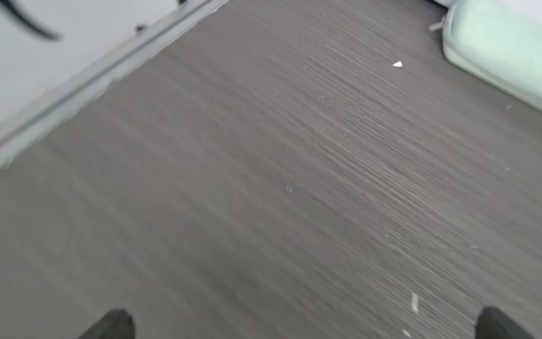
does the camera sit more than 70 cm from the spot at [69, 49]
No.

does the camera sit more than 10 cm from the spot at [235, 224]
Yes.

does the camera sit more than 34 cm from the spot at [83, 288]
No.

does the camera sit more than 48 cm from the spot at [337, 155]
No.

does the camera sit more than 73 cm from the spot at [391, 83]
No.

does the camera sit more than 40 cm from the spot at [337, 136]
No.

